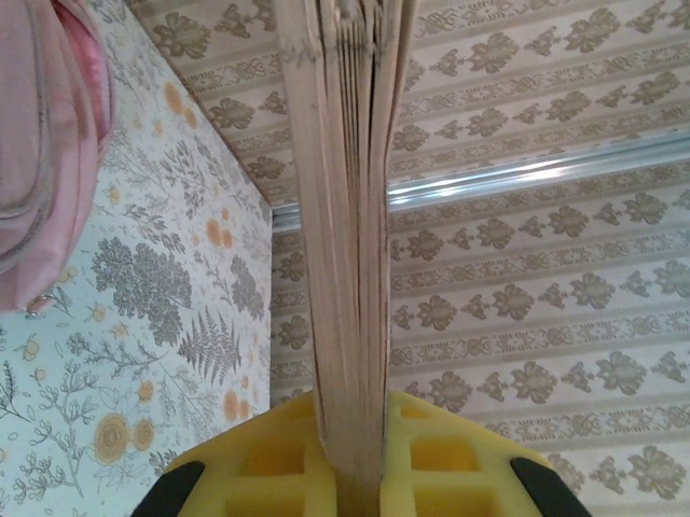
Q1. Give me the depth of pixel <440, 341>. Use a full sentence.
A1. From where the picture was taken, pixel <440, 341> is about 746 millimetres away.

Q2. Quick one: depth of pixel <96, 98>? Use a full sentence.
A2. Looking through the camera, pixel <96, 98> is about 297 millimetres away.

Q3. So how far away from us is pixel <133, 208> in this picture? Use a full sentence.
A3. In this image, the depth of pixel <133, 208> is roughly 426 millimetres.

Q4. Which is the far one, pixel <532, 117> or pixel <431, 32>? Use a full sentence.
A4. Between pixel <532, 117> and pixel <431, 32>, the one lying at greater depth is pixel <532, 117>.

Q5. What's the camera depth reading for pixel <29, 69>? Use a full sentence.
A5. The camera sees pixel <29, 69> at a depth of 240 millimetres.

